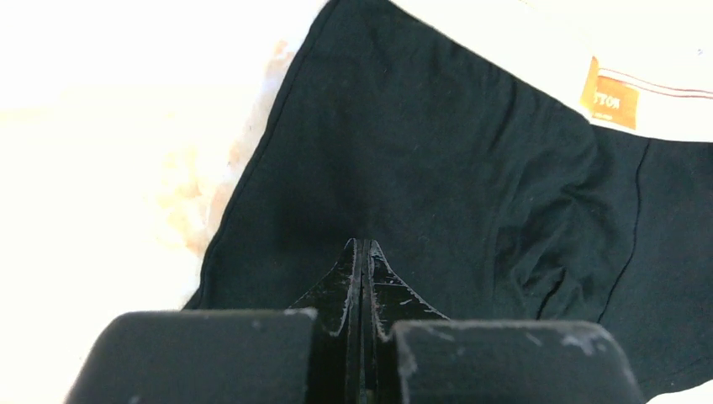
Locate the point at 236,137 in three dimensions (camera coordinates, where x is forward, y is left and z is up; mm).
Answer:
(139, 48, 25)

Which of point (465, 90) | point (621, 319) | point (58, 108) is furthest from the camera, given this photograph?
point (621, 319)

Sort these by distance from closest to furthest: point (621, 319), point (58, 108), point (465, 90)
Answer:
point (58, 108) → point (465, 90) → point (621, 319)

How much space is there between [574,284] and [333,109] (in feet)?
0.549

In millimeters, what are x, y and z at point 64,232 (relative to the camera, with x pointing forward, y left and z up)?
(125, 104, -11)

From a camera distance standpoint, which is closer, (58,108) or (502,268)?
(58,108)

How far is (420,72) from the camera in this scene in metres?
0.161

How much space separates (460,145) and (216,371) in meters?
0.157

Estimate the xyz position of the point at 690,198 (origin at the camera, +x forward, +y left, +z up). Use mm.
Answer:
(232, -213, 3)

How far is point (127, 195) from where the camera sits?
0.426 feet

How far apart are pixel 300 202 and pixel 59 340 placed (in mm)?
100

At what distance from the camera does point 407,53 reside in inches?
6.21

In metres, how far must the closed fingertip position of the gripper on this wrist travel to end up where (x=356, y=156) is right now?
0.039

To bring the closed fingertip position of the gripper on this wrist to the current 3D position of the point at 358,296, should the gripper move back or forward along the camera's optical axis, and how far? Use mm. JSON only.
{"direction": "back", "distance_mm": 56}

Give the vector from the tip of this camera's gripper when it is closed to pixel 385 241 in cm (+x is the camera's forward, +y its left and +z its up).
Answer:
(1.7, -1.0, 0.2)

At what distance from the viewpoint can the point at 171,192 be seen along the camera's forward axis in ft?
0.441

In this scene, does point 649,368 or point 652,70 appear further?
point 649,368

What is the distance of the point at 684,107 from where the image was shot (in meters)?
0.216

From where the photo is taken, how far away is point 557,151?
0.190 meters

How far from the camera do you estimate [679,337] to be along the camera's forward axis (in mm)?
247

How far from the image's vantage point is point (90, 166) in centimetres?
12.5

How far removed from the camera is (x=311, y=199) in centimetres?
15.2

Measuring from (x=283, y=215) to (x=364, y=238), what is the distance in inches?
1.47

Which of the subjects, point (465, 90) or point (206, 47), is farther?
point (465, 90)

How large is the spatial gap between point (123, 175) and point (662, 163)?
286mm

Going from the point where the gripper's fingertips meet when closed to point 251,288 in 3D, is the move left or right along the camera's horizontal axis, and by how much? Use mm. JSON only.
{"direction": "left", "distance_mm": 45}

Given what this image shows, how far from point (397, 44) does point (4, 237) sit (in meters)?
0.160
